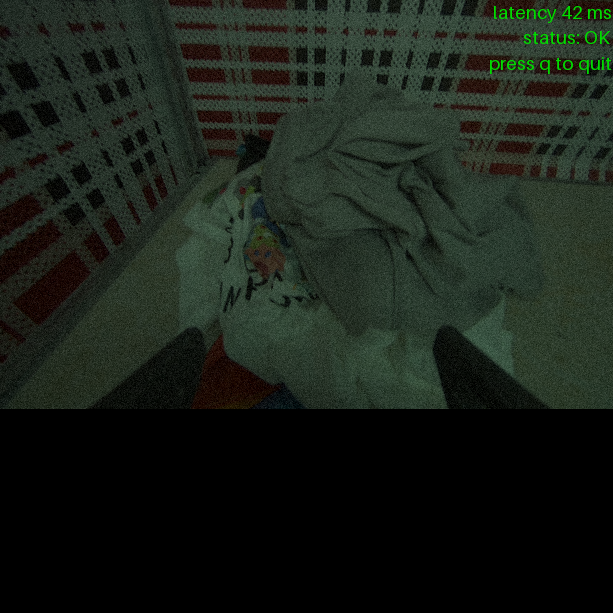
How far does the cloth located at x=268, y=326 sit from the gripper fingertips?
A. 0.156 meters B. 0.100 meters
B. 0.100 meters
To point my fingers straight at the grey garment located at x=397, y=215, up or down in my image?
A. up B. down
A. up
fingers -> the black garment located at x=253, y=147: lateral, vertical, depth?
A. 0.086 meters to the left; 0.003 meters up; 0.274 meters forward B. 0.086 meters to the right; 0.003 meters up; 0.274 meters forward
A. 0.086 meters to the left; 0.003 meters up; 0.274 meters forward
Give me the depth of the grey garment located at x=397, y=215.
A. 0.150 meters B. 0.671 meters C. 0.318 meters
A. 0.150 meters
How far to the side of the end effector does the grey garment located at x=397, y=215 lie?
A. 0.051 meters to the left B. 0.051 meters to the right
B. 0.051 meters to the right
